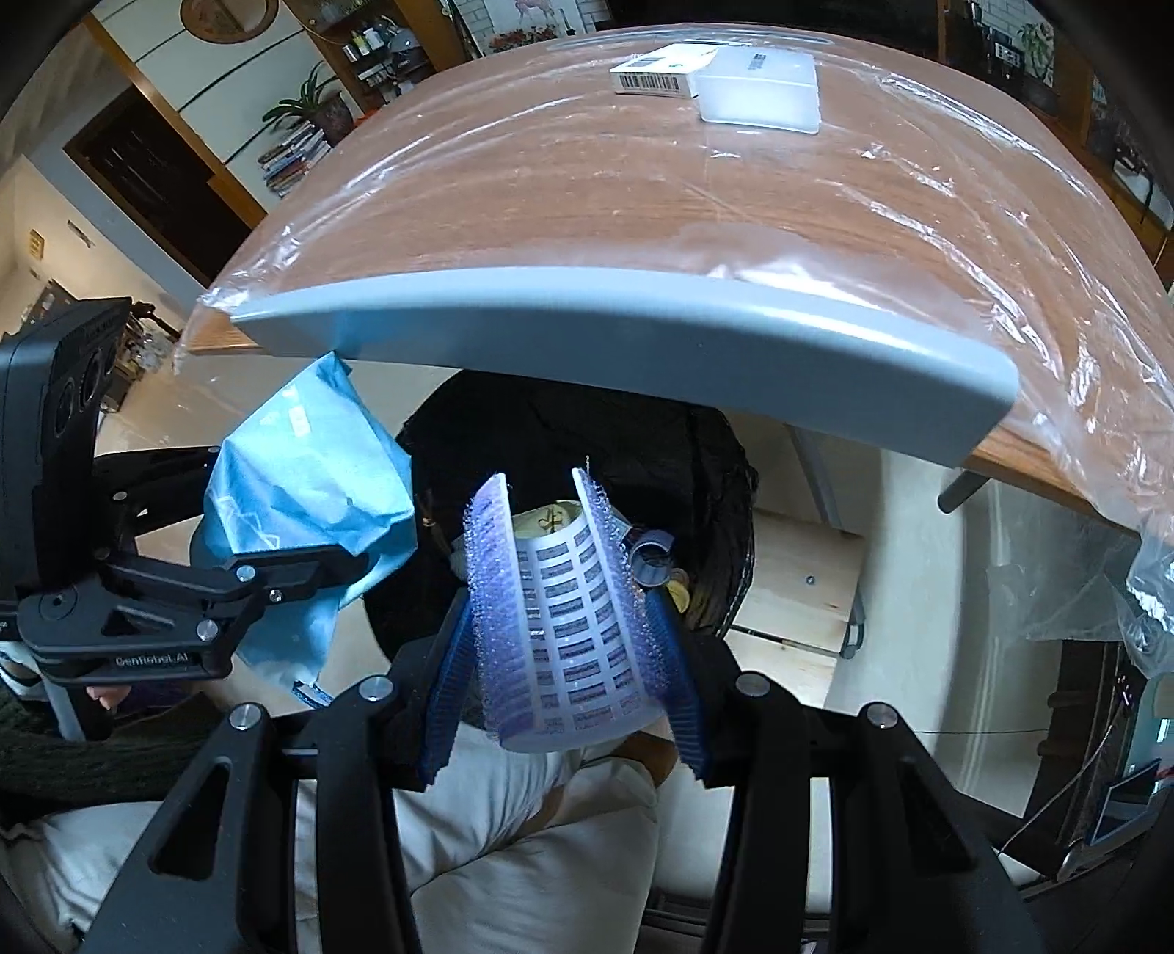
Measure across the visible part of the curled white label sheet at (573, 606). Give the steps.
Real size ≈ 4.1 cm
Opposite edges: (471, 621), (645, 596)
Size in pixels = √((645 - 471)² + (621 - 596)²) = 176 px
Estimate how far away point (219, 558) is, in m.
0.139
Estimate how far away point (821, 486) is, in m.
0.730
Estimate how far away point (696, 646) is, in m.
0.088
